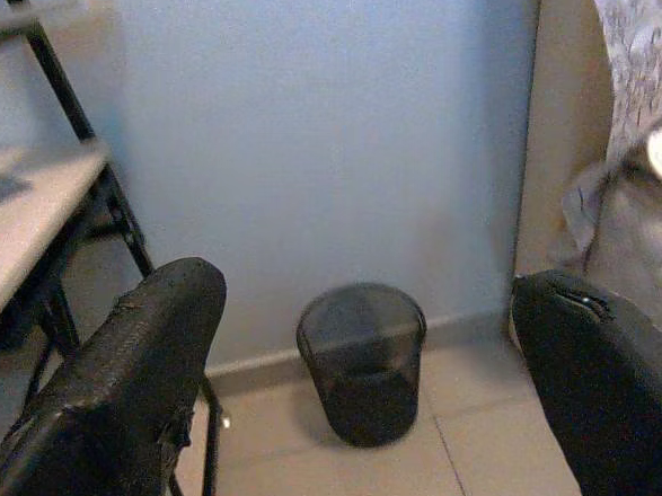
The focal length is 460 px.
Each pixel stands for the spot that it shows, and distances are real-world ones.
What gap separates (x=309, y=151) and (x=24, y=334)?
1.722 feet

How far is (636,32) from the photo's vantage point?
593 mm

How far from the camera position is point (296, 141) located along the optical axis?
819 mm

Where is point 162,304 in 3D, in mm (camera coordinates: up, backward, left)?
(-9, -75, 27)

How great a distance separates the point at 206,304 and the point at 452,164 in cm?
85.0

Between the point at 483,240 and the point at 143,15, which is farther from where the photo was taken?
the point at 483,240

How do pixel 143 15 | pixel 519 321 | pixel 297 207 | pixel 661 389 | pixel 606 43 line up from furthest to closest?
1. pixel 297 207
2. pixel 143 15
3. pixel 606 43
4. pixel 519 321
5. pixel 661 389

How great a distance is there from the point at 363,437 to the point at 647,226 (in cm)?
62.5

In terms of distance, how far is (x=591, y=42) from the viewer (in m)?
0.600

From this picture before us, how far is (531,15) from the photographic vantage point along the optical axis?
2.506 ft

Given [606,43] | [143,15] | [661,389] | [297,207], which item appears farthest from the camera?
[297,207]

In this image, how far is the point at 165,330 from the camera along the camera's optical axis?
0.071 m

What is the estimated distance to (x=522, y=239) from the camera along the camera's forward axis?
0.911m

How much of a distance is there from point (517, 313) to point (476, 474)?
36.24 inches

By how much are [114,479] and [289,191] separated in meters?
0.811

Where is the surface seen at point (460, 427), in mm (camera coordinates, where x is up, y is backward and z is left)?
(-375, -951, -271)

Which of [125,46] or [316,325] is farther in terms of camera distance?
[316,325]

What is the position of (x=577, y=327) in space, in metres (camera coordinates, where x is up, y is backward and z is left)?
(-0.013, -0.076, -0.041)

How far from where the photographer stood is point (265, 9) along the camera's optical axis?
70.7cm

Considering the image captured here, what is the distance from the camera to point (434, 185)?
0.894m

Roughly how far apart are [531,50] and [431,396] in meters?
0.720

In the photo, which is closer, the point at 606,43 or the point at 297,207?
the point at 606,43

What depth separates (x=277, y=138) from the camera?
0.812 meters
